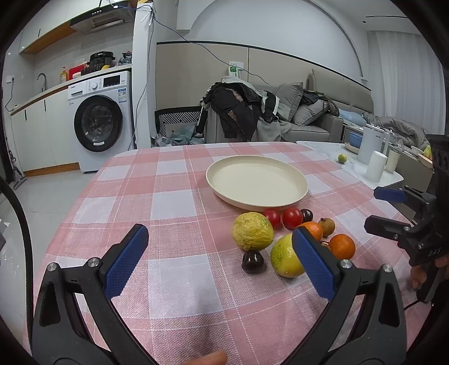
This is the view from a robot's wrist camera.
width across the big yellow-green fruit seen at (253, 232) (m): 0.047
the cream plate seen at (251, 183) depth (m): 0.337
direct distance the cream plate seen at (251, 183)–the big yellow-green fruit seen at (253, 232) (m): 0.170
